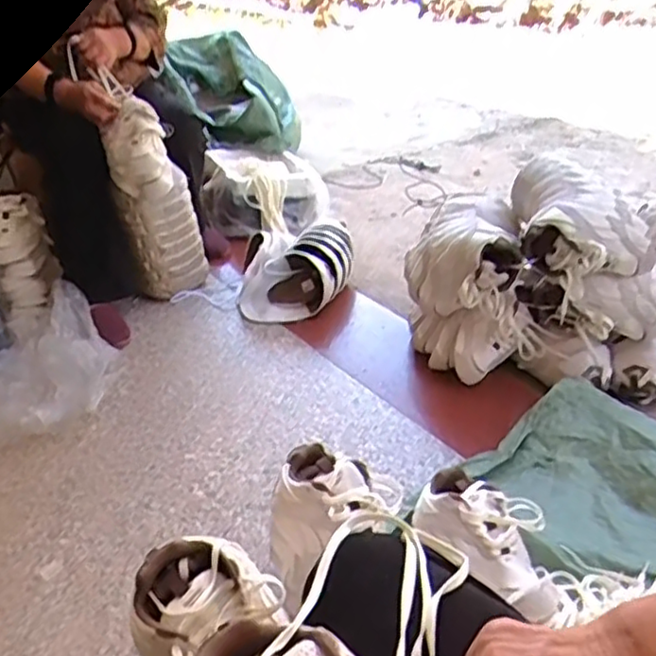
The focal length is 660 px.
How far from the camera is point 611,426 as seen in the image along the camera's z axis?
1131 millimetres

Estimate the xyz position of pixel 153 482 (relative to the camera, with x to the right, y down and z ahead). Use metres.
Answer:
(-0.305, 0.270, 1.147)

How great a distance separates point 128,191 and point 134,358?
0.382 meters

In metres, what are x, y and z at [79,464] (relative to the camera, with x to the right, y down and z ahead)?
(-0.451, 0.248, 1.193)

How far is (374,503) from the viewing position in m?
0.852

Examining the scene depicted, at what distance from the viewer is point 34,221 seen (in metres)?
1.651

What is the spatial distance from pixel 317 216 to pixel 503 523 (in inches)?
51.10

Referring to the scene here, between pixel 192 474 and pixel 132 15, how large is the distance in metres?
1.180

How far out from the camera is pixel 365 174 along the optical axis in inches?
107.04

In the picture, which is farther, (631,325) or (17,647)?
(631,325)

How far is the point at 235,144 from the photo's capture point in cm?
216.3

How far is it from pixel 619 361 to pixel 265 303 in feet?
2.597

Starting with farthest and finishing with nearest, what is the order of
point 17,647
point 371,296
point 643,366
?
1. point 371,296
2. point 643,366
3. point 17,647

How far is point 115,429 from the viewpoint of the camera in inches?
49.96

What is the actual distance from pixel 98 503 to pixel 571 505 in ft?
2.553

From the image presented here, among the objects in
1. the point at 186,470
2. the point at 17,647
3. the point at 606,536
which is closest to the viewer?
the point at 17,647

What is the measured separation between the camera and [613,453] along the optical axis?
109.1 centimetres

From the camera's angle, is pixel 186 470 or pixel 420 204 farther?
pixel 420 204

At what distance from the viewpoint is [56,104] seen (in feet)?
4.867

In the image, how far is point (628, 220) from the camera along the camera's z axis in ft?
3.924

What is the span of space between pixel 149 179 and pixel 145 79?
453mm

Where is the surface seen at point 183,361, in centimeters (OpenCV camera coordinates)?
(-31.7, 7.4, 144.2)

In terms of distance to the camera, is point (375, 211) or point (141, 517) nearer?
point (141, 517)
